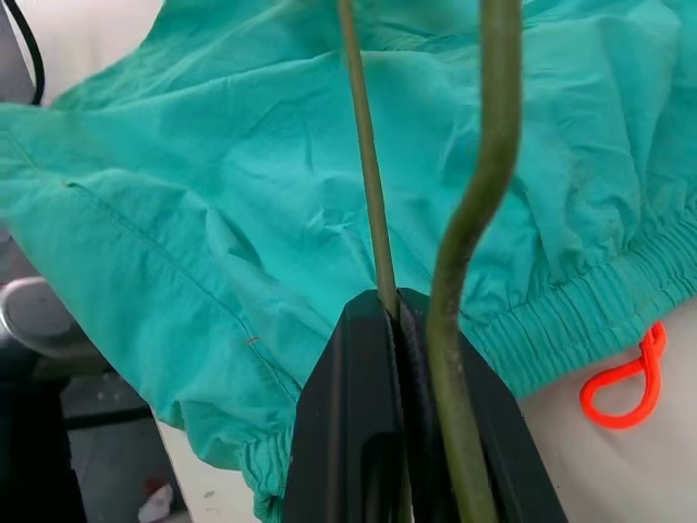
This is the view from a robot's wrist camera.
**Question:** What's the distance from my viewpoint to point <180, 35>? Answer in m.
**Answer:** ~0.223 meters

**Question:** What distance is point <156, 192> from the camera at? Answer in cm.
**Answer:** ~16.6 centimeters

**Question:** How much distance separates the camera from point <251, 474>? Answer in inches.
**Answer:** ~4.5 inches

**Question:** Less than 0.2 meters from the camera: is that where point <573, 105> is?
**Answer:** yes

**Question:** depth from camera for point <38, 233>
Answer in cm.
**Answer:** ~16.0 centimeters

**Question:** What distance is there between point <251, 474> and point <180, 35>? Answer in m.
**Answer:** ~0.216 meters

